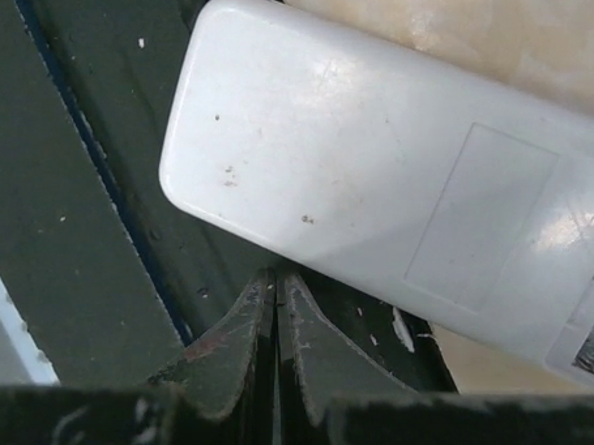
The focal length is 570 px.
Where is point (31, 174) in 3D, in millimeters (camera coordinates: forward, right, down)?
(164, -78, -14)

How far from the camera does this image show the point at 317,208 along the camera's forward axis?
0.416ft

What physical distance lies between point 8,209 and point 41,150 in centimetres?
2.3

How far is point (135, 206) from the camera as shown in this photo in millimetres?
161

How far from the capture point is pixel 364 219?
0.409ft

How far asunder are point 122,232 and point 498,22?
111 mm

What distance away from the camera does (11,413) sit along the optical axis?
33 millimetres

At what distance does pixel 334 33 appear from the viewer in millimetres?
118

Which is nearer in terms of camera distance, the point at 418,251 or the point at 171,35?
the point at 418,251

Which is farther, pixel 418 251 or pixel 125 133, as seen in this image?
pixel 125 133

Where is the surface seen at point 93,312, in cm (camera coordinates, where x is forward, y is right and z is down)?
(17.1, -6.2, 2.7)

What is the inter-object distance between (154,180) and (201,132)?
34 millimetres

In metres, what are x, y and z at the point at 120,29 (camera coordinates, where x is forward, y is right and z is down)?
(0.148, -0.047, -0.051)

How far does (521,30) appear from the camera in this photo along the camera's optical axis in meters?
0.12

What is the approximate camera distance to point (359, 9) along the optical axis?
0.13 metres

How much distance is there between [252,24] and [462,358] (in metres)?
0.10

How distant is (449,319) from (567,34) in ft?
0.22

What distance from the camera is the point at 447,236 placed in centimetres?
12.1

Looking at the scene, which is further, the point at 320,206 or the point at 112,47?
the point at 112,47

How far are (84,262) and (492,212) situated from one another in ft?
0.38

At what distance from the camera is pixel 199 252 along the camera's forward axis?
16.0 cm
